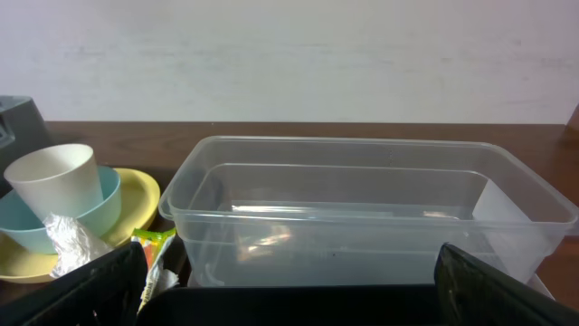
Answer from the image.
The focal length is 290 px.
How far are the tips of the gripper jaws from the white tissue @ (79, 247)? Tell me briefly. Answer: Distance is 236 millimetres.
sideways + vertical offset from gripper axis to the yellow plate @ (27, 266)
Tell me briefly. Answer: The gripper should go 259 millimetres left and 144 millimetres down.
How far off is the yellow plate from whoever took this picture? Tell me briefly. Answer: Its depth is about 290 millimetres.
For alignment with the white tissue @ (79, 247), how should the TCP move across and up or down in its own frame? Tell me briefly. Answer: Move the gripper 177 millimetres left and 98 millimetres down.
